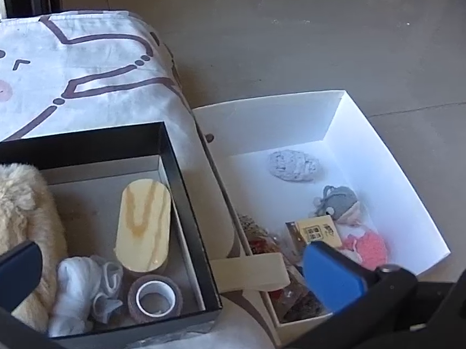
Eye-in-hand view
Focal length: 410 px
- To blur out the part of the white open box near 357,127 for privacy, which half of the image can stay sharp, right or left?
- Left.
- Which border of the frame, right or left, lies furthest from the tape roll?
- Right.
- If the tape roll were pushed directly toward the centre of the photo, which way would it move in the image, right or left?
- Right.
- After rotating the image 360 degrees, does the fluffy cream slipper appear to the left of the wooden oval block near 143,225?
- Yes.
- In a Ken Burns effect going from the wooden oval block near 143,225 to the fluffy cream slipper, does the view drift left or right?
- Left.
